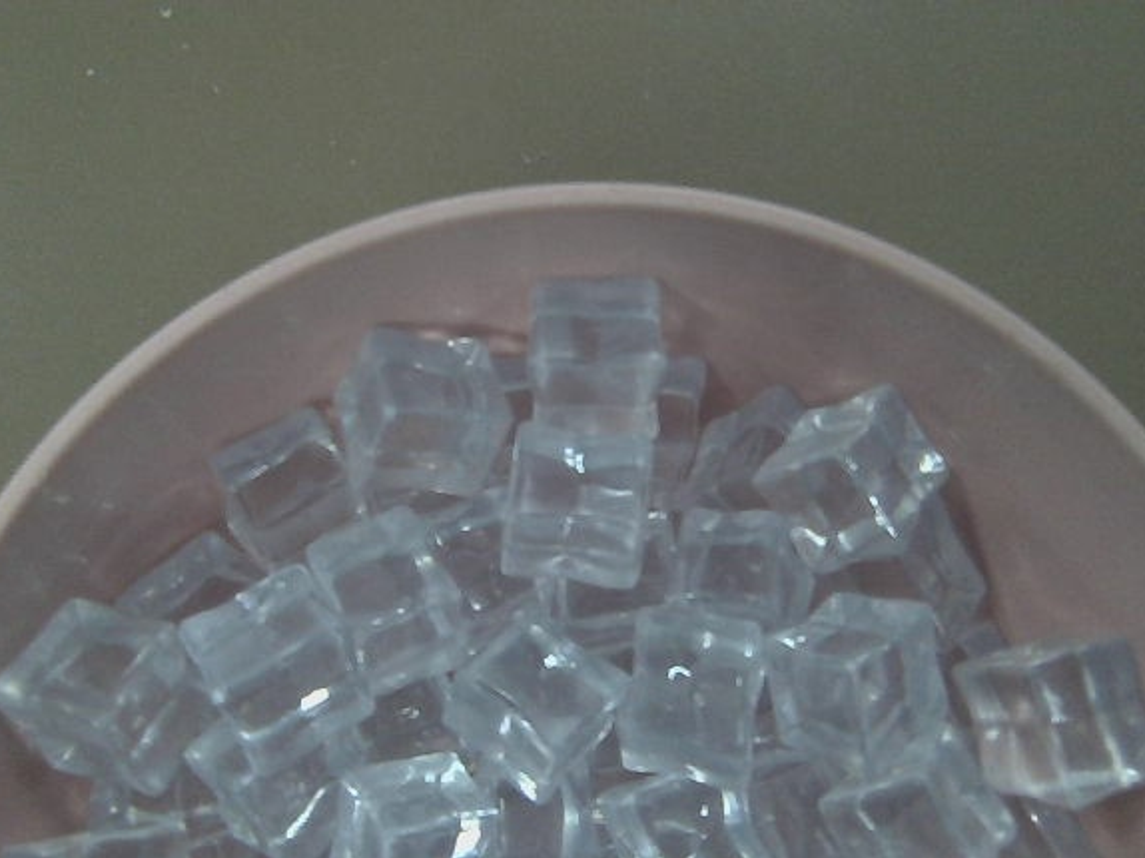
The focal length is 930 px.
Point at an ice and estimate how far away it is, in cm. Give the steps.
Position in the image: (1064, 729)
Opposite edges: (1038, 645), (1088, 805)
Apparent size = √((1088 − 1038)² + (805 − 645)²) = 168 px
Physical size ≈ 2.6 cm
Distance = focal length × physical size ÷ apparent size = 930 × 2.6 ÷ 168 = 14.4 cm
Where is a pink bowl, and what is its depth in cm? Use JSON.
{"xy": [1074, 503], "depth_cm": 15.3}
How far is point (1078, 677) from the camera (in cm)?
15.5
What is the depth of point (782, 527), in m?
0.17
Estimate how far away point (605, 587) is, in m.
0.17
